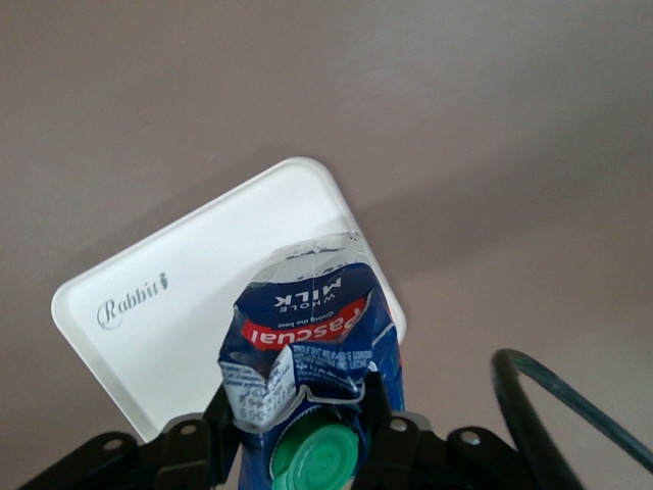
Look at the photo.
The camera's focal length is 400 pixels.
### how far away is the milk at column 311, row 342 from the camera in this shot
5.0 inches

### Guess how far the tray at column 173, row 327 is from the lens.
15.3 inches

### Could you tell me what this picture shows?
A black robotic gripper holds a blue carton of Lascuai whole milk with a green cap above a white tray with rounded corners, on a plain greyish-brown surface.

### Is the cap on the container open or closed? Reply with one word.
Closed

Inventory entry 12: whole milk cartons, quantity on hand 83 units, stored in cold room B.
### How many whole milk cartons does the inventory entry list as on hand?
The entry lists 83 units on hand.

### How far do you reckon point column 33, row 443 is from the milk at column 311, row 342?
18.1 inches

